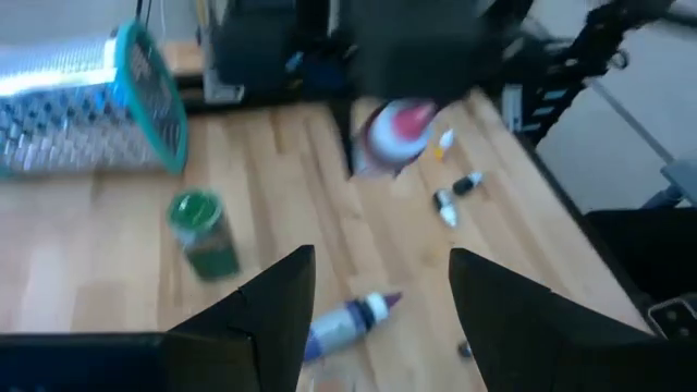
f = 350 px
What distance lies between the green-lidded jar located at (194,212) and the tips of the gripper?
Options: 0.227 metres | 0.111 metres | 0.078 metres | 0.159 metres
0.227 metres

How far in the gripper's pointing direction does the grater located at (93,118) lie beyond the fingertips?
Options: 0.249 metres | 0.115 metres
0.249 metres

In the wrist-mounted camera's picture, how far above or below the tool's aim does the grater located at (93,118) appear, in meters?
0.014 metres up

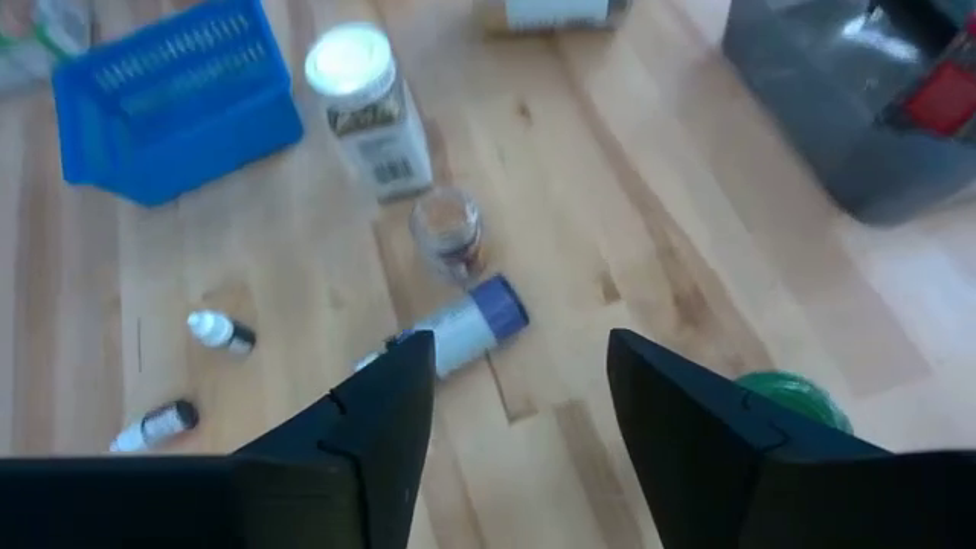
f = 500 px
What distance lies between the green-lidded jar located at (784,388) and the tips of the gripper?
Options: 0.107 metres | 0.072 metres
0.107 metres

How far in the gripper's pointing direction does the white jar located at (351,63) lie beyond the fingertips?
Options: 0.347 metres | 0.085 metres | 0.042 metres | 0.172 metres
0.172 metres

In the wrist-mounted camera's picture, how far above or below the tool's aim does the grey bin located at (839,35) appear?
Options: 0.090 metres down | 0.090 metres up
0.090 metres up

